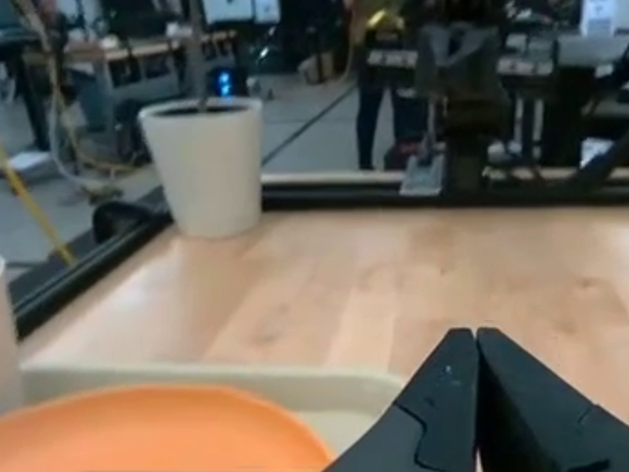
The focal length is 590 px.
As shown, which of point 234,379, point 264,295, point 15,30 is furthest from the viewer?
point 15,30

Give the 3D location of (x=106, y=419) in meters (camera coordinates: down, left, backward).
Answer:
(0.110, 0.122, -0.373)

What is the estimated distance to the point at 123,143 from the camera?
16.906ft

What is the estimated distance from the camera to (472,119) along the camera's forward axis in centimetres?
70.2

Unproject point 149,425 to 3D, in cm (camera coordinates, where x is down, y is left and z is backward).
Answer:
(11.5, 9.8, -37.6)

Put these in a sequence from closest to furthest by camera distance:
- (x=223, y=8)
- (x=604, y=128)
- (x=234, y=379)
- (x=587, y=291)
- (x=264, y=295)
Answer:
1. (x=234, y=379)
2. (x=587, y=291)
3. (x=264, y=295)
4. (x=604, y=128)
5. (x=223, y=8)

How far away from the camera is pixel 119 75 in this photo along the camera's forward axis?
17.190 feet

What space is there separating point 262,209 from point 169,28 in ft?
16.346

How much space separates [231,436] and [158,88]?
17.380 ft

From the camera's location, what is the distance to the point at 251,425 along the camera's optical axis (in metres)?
0.355

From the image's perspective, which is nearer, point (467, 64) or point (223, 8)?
point (467, 64)

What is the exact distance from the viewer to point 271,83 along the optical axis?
6.306 metres

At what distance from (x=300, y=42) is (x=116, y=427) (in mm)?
6235

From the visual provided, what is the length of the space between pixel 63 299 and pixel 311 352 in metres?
0.259

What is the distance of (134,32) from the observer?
17.000 feet

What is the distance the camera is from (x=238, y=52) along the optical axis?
20.766 feet

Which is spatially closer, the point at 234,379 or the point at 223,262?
the point at 234,379

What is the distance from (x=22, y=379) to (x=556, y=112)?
0.894m

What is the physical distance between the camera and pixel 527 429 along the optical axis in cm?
6.5

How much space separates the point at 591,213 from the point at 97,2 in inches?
201.95

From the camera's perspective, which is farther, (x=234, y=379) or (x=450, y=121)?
(x=450, y=121)

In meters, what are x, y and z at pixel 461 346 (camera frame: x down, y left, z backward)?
(0.018, -0.024, -0.093)

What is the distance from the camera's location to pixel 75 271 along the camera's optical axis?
62.8cm
